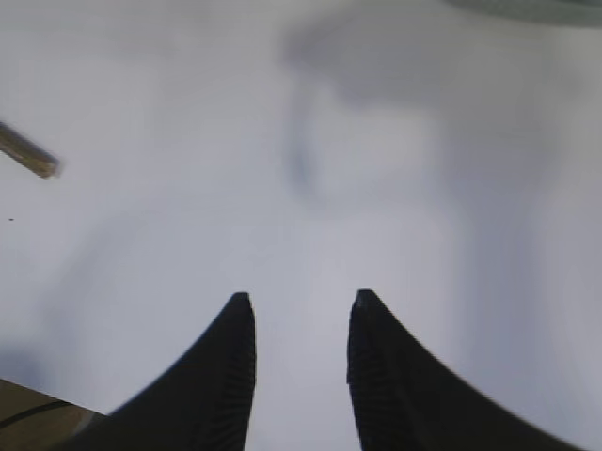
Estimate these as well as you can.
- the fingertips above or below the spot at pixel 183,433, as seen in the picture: above
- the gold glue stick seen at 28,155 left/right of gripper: left
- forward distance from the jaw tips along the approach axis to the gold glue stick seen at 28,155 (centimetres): 24
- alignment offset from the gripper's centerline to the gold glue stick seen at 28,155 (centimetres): 20 left and 4 down
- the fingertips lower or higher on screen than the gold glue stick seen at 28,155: lower
